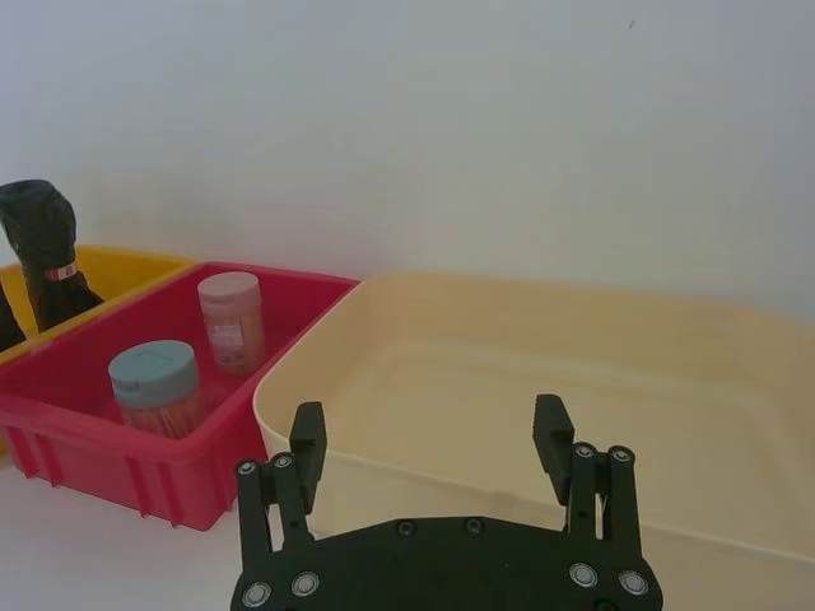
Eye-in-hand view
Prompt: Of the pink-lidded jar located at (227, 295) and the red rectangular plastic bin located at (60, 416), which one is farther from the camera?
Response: the pink-lidded jar

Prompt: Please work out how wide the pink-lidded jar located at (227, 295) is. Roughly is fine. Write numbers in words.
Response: five centimetres

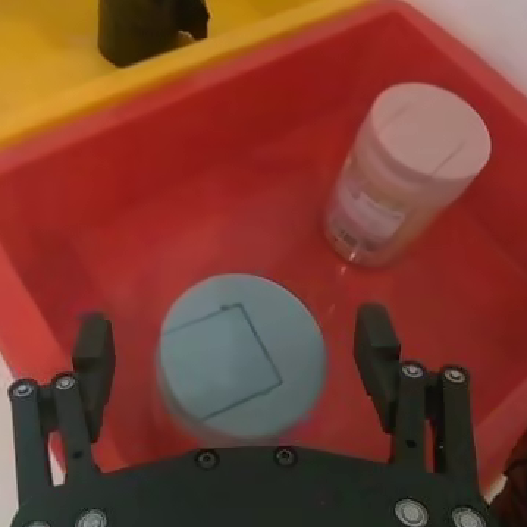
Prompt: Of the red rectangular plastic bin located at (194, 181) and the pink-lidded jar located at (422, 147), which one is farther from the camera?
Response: the red rectangular plastic bin

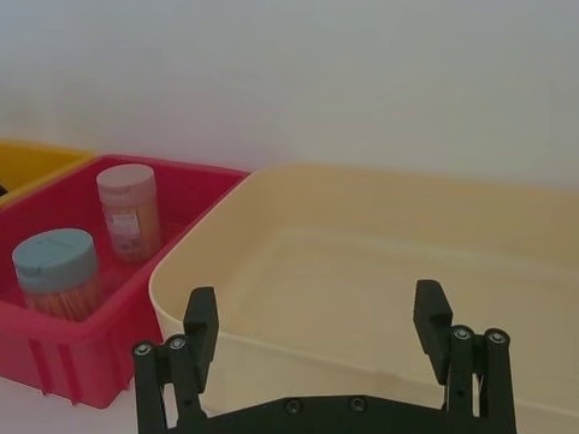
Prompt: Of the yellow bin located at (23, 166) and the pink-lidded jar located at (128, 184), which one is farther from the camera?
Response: the yellow bin

